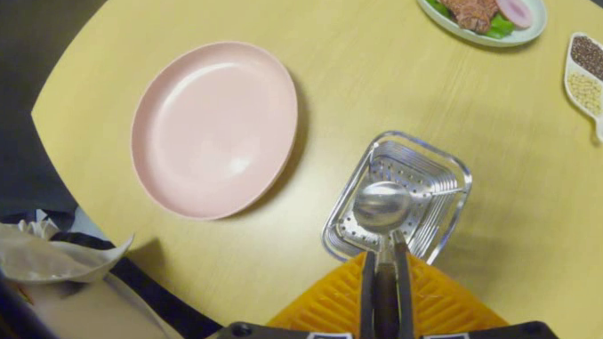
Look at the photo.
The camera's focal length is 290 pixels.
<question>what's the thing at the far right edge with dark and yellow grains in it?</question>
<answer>a divided white dish with a handle</answer>
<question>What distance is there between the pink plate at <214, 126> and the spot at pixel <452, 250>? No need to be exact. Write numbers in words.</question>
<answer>Twenty-nine centimetres</answer>
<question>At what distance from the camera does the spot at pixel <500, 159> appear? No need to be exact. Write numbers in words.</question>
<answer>Twenty-five centimetres</answer>
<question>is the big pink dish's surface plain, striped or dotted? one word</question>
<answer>plain</answer>
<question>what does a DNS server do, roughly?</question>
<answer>turns domain names into IP addresses</answer>
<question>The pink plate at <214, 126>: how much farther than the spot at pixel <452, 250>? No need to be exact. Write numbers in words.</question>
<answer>Seven centimetres</answer>
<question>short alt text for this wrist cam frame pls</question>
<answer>Gripper holding a spoon above a metal grater</answer>
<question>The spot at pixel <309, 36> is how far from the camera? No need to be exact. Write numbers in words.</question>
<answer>Thirty-two centimetres</answer>
